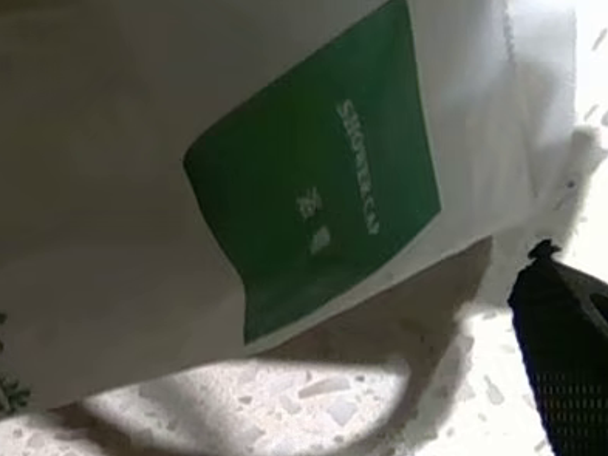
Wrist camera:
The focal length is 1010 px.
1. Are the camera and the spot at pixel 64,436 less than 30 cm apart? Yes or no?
Yes.
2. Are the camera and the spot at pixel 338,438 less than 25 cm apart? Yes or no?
Yes.
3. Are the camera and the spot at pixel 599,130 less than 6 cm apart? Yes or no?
No.
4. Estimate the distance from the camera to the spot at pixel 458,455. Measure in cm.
About 17.0 cm.
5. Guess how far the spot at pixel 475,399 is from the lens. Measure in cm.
About 16.5 cm.
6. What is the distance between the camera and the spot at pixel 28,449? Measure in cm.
About 15.6 cm.
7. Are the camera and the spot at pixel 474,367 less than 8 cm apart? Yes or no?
No.
